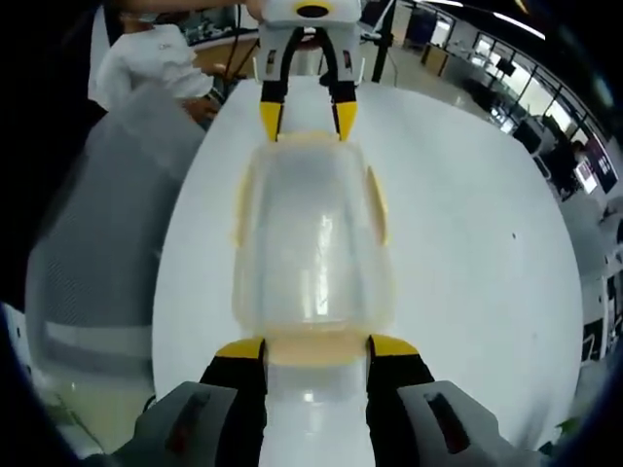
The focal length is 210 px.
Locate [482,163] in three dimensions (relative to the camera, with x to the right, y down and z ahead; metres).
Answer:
(0.398, -0.183, 0.345)

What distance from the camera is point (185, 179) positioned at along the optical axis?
0.881ft

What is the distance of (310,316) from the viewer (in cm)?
16.8

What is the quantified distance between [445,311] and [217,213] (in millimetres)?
316

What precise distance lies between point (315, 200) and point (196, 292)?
17.1 centimetres

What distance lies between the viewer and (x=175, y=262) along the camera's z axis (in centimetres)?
21.7

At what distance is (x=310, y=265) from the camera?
18.9 centimetres

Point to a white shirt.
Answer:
(156,60)

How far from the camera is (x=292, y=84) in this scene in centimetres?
41.3

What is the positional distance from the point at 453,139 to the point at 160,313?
639 mm

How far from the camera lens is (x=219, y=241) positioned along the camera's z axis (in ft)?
0.76

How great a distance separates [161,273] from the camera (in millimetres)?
209

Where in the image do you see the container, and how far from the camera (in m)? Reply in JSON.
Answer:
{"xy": [313, 233], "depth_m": 0.201}

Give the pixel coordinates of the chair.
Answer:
(97, 253)

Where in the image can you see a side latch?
[378,204]

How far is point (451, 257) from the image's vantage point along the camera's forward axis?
239mm

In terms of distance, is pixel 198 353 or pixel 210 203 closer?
pixel 198 353

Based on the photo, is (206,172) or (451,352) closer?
(451,352)

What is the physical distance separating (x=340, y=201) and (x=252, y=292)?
0.423ft

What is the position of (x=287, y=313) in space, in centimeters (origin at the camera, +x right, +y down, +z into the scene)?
(-2.3, 6.2, 16.9)

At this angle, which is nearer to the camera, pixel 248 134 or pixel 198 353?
pixel 198 353
